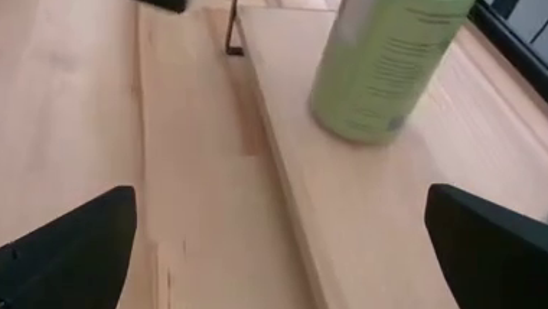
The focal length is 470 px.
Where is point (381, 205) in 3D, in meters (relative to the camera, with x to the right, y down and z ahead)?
(0.061, 0.029, 0.275)

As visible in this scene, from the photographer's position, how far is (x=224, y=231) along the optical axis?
0.292 meters

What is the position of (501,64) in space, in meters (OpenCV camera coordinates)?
(0.241, -0.097, 0.507)

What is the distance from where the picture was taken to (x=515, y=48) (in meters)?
0.509

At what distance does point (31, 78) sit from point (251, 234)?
21.1 centimetres

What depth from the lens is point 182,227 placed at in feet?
0.943

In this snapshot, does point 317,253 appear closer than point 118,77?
Yes

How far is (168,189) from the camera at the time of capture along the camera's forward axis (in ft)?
0.998

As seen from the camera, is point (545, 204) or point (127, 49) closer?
point (545, 204)

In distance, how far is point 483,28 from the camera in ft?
1.803

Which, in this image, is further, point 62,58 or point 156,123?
point 62,58

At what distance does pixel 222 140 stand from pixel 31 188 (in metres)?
0.133

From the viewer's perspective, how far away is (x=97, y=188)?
0.959ft

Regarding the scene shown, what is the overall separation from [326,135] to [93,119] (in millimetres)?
168

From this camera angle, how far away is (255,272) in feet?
0.913

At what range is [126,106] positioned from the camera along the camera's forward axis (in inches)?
13.68

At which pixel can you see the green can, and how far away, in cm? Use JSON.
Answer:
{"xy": [391, 32], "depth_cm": 23.9}
